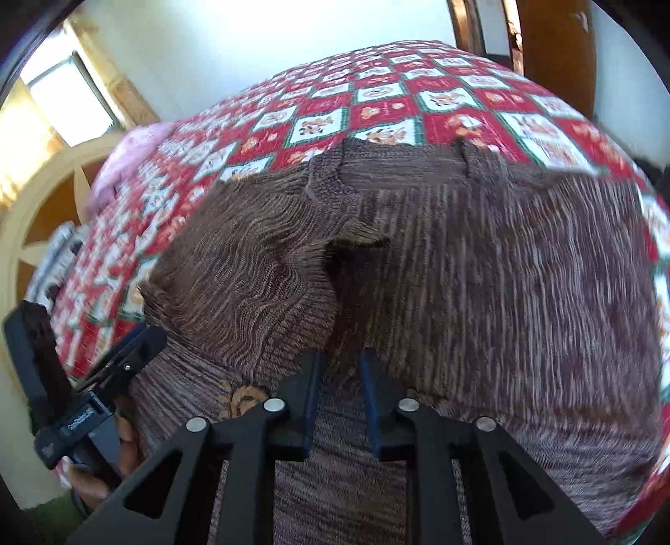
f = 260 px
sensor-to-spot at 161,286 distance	207 millimeters
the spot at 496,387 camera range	94 millimeters
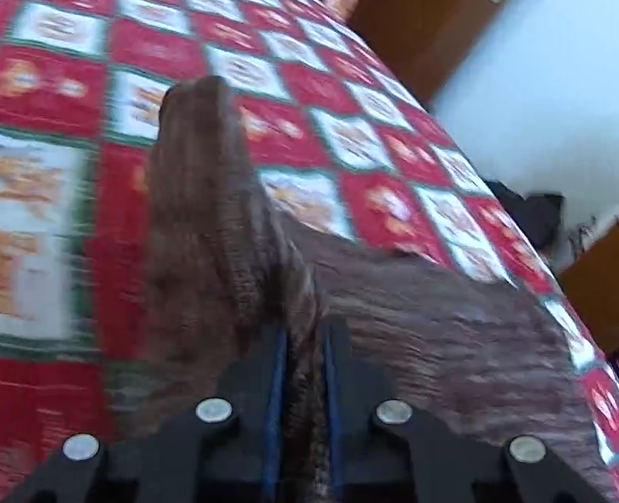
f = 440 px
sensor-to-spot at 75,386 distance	149 millimeters
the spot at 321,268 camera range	253 millimeters
